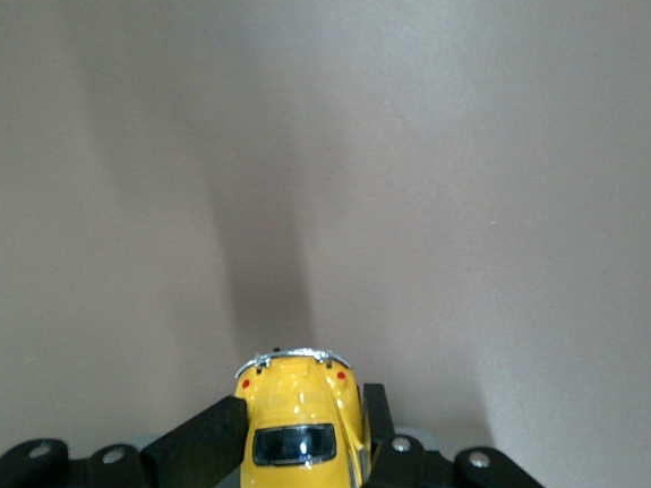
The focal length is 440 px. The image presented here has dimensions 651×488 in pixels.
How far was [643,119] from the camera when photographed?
240mm

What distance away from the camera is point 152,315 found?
28.1 cm

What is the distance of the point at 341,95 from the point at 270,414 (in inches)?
7.22

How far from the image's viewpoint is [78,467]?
0.347 ft

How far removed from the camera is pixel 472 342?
0.869ft

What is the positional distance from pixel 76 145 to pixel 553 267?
0.977 ft

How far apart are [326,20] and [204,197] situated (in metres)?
0.125

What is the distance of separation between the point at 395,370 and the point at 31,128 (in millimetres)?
271

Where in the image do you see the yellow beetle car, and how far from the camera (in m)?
[300,429], 0.134 m

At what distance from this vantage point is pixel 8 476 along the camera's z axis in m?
0.100

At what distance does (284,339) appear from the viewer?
0.275 m

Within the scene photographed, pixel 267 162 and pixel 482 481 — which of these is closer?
pixel 482 481

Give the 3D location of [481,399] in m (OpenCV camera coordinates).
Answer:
(0.097, 0.097, 0.269)

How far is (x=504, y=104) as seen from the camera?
24.6cm

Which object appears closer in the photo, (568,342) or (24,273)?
(568,342)

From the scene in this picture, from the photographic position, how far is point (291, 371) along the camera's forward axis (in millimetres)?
146

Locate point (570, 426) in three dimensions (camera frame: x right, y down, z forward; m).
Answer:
(0.152, 0.113, 0.266)

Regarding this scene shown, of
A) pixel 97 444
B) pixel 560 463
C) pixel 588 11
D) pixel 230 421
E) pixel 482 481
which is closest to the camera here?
pixel 482 481
